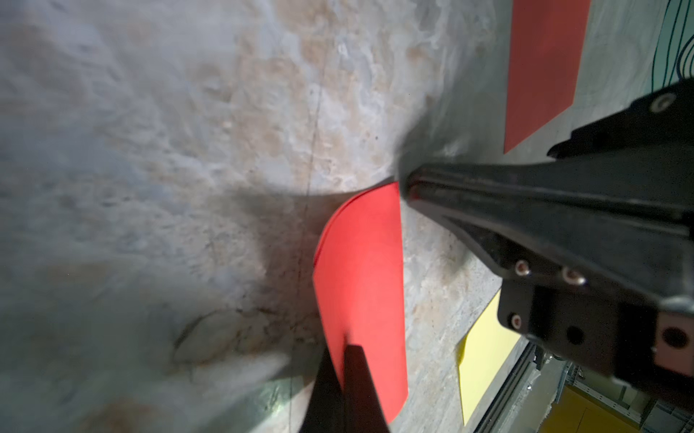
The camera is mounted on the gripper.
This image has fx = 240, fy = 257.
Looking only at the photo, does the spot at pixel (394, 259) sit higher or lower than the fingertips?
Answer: Higher.
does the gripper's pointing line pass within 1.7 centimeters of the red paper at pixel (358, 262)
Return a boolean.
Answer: False
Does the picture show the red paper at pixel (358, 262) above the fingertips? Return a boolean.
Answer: True.
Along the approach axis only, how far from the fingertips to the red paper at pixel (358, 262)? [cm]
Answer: 1.5 centimeters.
